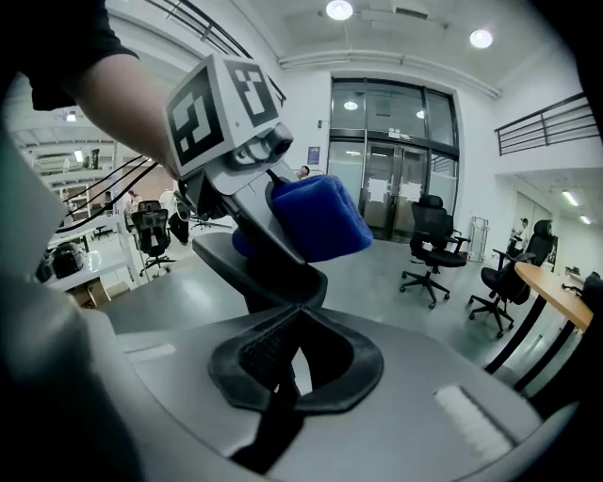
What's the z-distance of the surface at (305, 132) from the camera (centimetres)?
roughly 303.1 centimetres
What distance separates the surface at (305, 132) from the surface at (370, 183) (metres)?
roughly 2.004 metres
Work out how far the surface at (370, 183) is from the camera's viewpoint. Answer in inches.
roughly 122.5 inches
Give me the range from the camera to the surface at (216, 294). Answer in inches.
roughly 47.5 inches
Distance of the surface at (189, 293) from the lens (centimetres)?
roughly 114.0 centimetres
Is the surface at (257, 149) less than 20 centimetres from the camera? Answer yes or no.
yes
